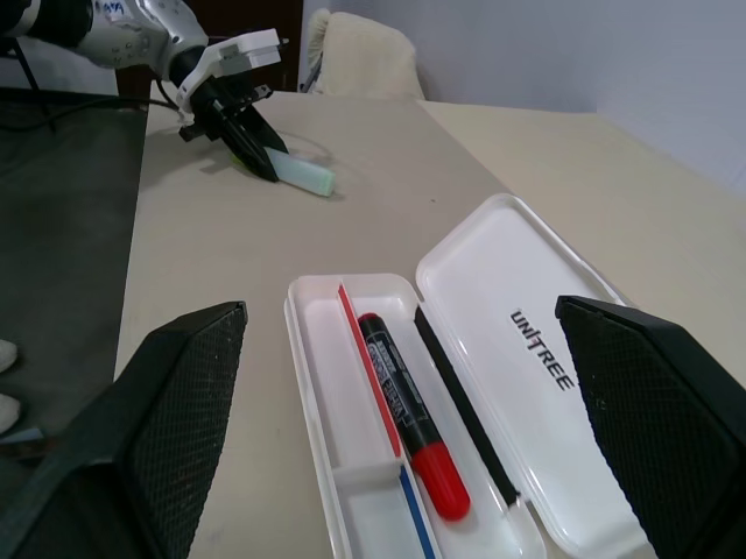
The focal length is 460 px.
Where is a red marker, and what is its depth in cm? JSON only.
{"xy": [434, 466], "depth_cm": 21.2}
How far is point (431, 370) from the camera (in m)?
0.276
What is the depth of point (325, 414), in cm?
24.7
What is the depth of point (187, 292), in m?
0.297
